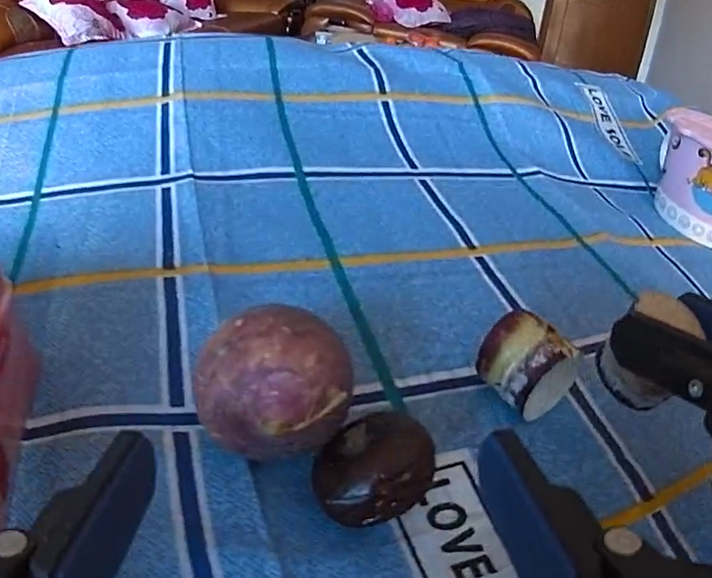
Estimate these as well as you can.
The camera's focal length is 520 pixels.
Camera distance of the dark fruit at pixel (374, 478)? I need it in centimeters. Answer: Approximately 13.3 cm.
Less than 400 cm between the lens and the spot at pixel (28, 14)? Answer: yes
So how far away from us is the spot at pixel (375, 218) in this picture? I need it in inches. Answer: That's 11.0 in.
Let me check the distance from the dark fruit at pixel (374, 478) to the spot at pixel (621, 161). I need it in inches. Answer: I'd say 15.3 in.
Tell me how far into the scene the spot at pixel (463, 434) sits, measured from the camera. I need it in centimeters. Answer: The depth is 17.7 cm.
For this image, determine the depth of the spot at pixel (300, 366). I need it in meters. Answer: The camera is 0.138 m from the spot at pixel (300, 366).
